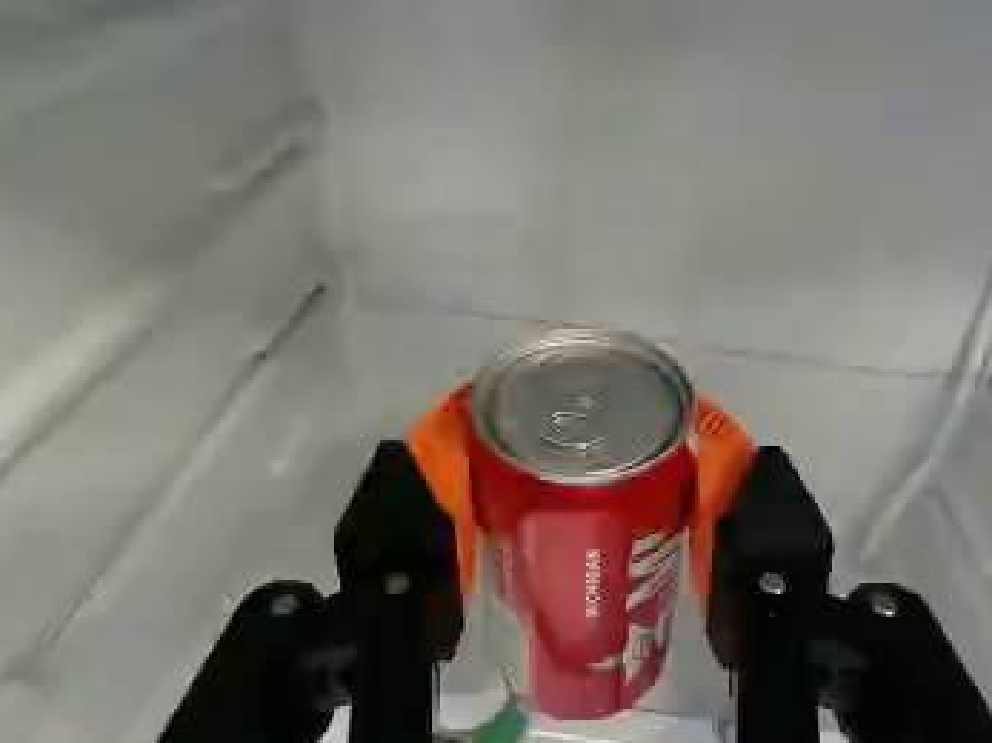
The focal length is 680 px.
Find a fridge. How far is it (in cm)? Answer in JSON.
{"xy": [210, 10], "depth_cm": 24.8}
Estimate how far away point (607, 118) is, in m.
0.332
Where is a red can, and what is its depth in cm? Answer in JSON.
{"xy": [578, 415], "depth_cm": 17.4}
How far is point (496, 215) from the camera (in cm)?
36.2
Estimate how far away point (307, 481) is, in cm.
38.7
